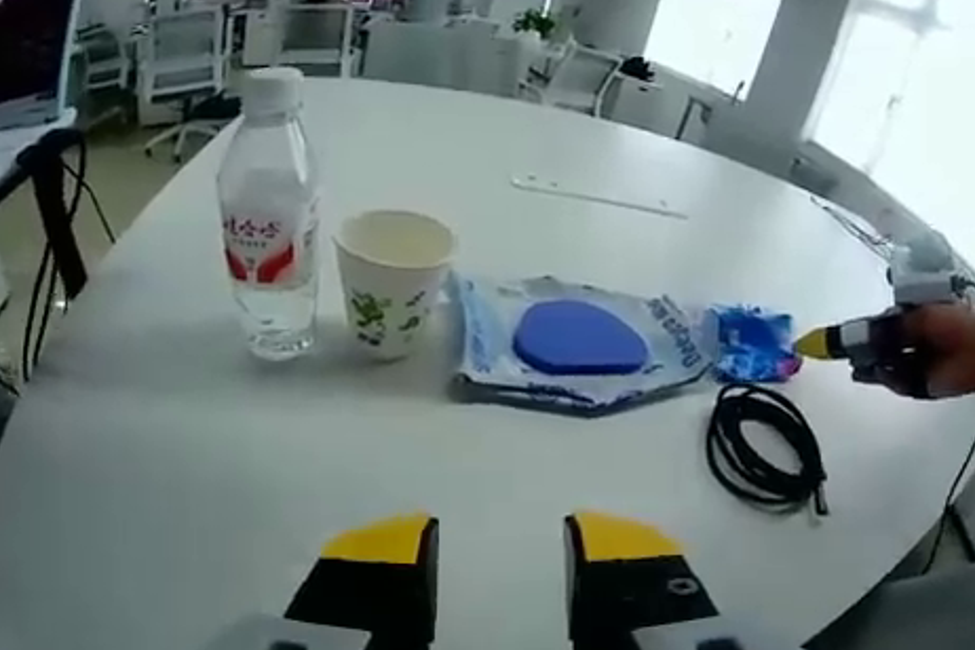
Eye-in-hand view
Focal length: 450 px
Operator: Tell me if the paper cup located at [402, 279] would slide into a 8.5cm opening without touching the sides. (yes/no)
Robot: yes
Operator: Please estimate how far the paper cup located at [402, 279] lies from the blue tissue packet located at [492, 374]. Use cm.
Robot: ~8.7cm
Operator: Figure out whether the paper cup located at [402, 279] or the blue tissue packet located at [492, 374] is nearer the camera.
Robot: The paper cup is the nearer one.
